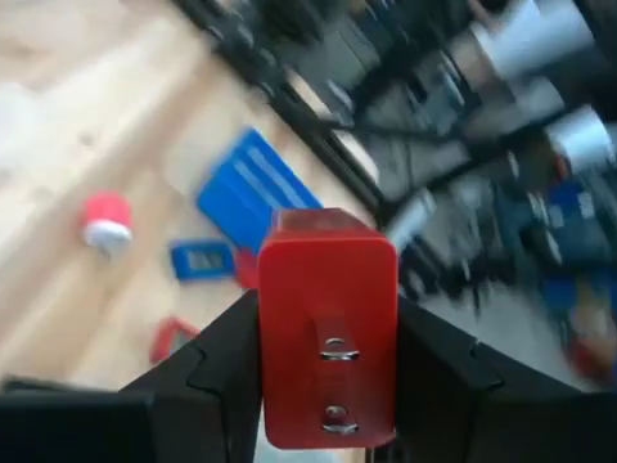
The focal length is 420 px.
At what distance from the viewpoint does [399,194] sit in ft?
2.52

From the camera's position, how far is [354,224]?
10.4 cm

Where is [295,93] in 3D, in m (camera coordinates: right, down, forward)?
(-0.024, -0.237, 0.718)

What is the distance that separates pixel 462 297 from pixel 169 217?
2.193ft

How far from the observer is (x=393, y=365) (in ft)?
0.29

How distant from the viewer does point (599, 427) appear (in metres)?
0.04

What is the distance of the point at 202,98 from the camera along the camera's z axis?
537 millimetres

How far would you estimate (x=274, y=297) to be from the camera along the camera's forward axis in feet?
0.28

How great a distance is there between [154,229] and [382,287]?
334mm

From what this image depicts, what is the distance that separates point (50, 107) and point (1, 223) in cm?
12.8

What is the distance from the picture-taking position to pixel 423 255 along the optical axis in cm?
83.8

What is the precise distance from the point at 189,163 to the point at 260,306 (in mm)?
405

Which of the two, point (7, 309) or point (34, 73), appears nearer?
point (7, 309)

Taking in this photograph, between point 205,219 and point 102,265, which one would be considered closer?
point 102,265

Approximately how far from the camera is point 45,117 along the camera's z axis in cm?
34.3

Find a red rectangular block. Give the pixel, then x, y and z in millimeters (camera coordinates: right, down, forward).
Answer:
[329, 327], at (4, 20, 86)

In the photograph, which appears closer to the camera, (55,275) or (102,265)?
(55,275)

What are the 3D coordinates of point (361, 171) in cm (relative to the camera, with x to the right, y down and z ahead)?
(10.0, -11.3, 80.0)
